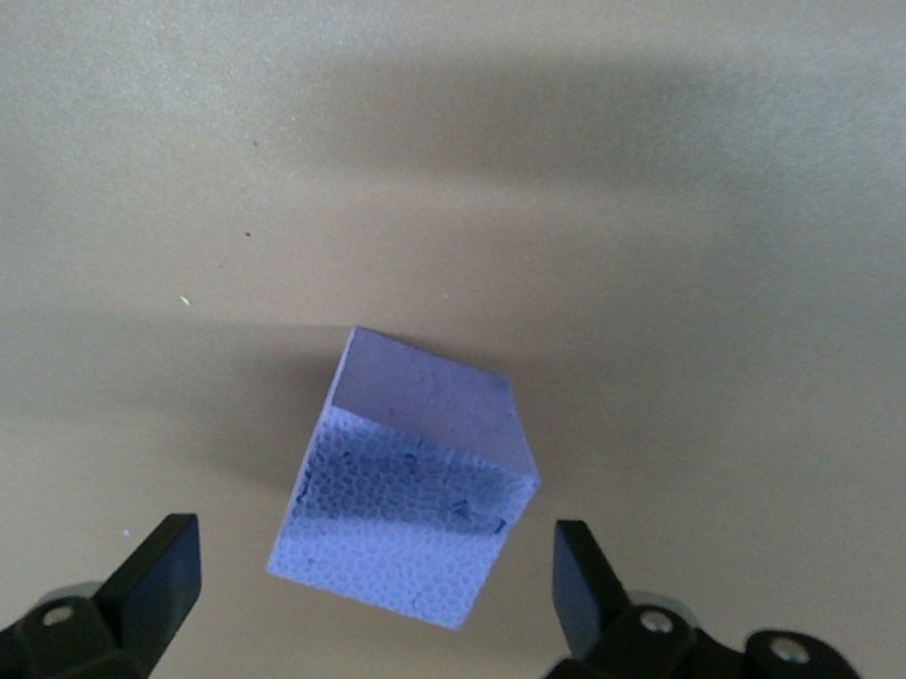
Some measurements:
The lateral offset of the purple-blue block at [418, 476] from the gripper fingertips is 1.1cm to the right.
